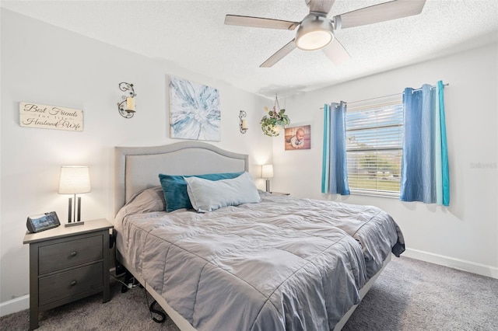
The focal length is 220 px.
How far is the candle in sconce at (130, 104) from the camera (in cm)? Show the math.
Endpoints: (130, 96), (130, 112)
Actual span: about 16.2 cm
Apparent span = 112 - 96 = 16 px
Distance from the camera = focal length * actual span / apparent span = 220 * 16.2 / 16 = 222.8 cm
